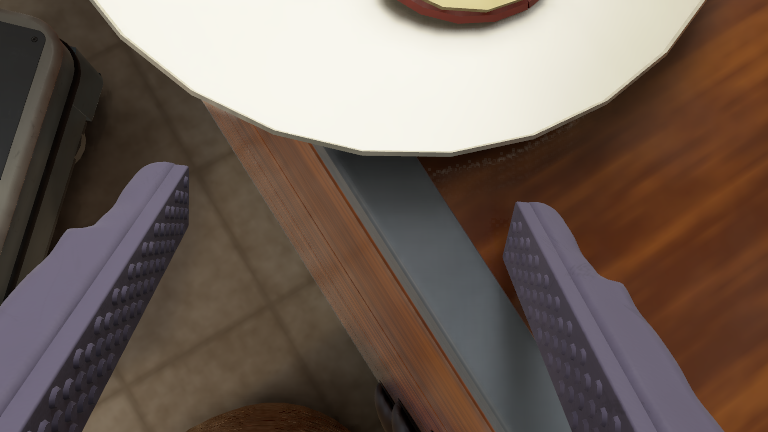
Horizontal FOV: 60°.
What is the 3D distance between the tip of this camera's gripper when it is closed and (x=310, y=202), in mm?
142

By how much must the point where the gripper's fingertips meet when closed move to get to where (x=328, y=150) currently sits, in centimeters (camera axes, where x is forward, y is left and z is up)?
(1.2, 0.7, 1.7)

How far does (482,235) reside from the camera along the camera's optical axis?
179 mm

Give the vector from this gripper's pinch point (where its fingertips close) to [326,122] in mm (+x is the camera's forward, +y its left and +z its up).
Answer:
(-2, 6, 23)

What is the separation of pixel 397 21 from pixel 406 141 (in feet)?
0.121

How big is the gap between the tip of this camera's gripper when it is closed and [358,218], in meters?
0.033

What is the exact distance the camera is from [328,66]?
0.565ft

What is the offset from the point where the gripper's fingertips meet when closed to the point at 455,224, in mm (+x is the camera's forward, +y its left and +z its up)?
(12, -27, -3)

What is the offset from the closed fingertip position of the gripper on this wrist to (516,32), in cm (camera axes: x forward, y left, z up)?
(1.3, -4.4, 4.9)

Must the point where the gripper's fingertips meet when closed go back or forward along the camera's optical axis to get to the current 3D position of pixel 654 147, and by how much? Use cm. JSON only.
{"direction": "forward", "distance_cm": 2.0}

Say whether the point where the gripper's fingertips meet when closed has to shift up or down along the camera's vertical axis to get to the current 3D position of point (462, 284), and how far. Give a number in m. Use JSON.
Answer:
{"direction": "down", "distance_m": 0.019}

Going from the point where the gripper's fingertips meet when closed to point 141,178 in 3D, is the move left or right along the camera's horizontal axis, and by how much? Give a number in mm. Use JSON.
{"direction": "left", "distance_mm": 47}

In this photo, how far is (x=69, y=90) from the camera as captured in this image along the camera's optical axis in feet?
2.695

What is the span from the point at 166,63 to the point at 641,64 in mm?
123

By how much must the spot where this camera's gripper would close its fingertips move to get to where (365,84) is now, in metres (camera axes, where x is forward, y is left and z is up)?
(0.004, -0.003, 0.033)

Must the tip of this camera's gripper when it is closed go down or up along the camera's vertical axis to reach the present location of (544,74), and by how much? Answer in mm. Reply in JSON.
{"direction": "up", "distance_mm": 37}

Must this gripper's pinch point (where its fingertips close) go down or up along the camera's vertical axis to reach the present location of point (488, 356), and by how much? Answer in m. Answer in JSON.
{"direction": "down", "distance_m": 0.038}

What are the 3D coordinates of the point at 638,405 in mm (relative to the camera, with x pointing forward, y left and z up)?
(100, -39, -29)

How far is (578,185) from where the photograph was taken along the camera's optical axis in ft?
0.605
